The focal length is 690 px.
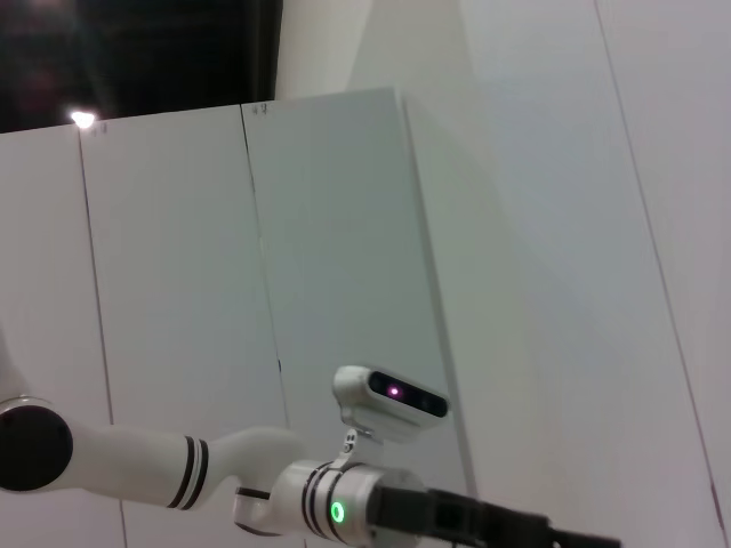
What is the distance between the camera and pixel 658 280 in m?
0.747

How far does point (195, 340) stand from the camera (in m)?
1.371

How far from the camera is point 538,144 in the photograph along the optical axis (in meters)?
0.956

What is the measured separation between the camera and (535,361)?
1053 mm

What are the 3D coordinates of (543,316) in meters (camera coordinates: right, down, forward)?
(0.248, 0.058, 1.009)

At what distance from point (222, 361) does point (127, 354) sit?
0.596 feet

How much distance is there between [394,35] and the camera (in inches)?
59.83

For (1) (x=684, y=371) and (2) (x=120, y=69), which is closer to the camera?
(1) (x=684, y=371)

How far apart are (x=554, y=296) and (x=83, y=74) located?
3602 millimetres

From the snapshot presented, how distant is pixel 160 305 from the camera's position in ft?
4.521

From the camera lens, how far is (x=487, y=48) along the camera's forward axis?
42.31 inches

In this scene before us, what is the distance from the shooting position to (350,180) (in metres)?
1.474

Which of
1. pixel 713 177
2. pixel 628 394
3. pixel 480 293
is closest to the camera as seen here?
pixel 713 177

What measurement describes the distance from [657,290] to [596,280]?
114mm

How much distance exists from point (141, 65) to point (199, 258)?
9.501 feet

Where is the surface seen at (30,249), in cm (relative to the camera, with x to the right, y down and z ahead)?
(-67.4, -5.4, 137.3)

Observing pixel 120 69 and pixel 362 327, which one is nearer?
pixel 362 327

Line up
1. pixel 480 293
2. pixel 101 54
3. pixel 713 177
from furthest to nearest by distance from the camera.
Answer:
1. pixel 101 54
2. pixel 480 293
3. pixel 713 177

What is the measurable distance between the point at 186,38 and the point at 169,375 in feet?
9.468

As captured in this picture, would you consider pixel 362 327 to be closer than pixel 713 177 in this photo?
No

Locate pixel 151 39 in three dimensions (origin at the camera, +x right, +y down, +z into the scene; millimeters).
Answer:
(-1176, -1265, 3708)

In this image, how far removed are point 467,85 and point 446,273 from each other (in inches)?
15.24

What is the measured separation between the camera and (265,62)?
11.325 ft
